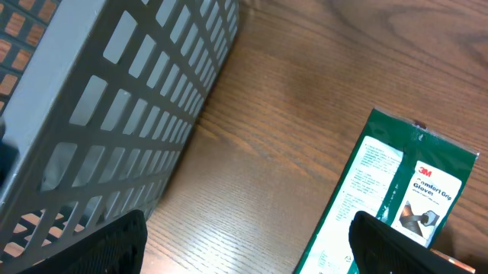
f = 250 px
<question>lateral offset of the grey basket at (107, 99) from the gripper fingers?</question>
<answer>0.074 m to the left</answer>
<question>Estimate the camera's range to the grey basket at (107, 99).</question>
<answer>approx. 0.133 m</answer>
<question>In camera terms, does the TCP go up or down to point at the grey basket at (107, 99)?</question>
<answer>up</answer>
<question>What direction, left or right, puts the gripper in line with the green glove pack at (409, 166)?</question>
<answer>right</answer>
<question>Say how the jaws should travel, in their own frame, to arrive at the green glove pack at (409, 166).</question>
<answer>0.208 m to the right, 0.098 m down, 0.194 m forward</answer>
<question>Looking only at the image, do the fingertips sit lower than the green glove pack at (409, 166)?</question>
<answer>yes</answer>
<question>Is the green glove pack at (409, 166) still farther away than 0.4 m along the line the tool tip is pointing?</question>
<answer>no</answer>
